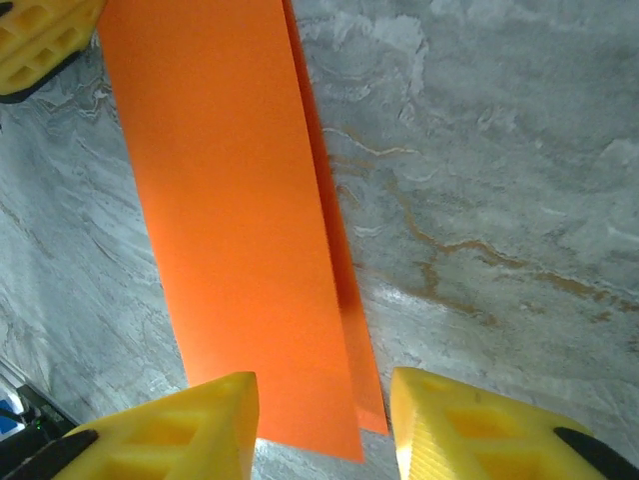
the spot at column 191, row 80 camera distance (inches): 5.2
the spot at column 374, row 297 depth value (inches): 4.4
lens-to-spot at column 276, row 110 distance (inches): 4.5
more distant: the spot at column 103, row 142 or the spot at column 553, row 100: spot at column 103, row 142
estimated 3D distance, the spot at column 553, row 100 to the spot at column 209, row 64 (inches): 4.0
